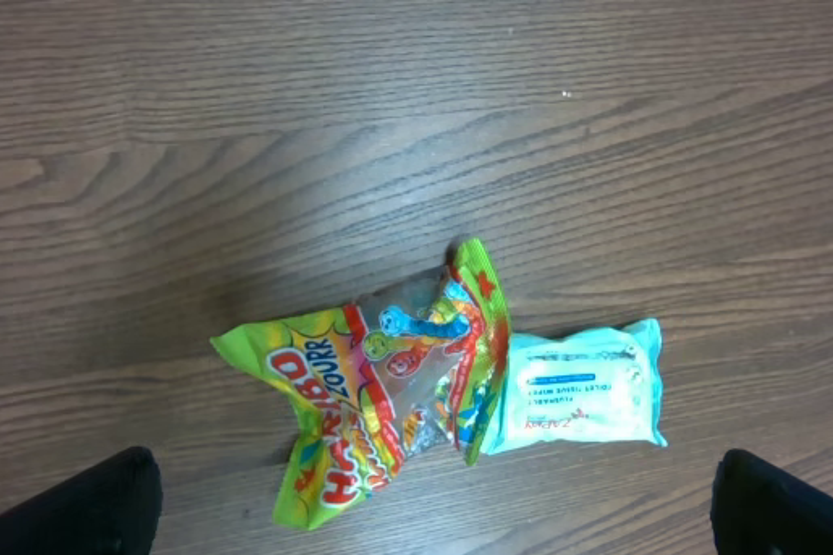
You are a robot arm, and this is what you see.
What left-right shift would put the TCP in line with the packet at (583, 381) in millimeters?
Right by 98 millimeters.
What is the depth gap between the gripper fingertips and the packet at (583, 381), along the approach direction only in millimeters?
205 millimeters.
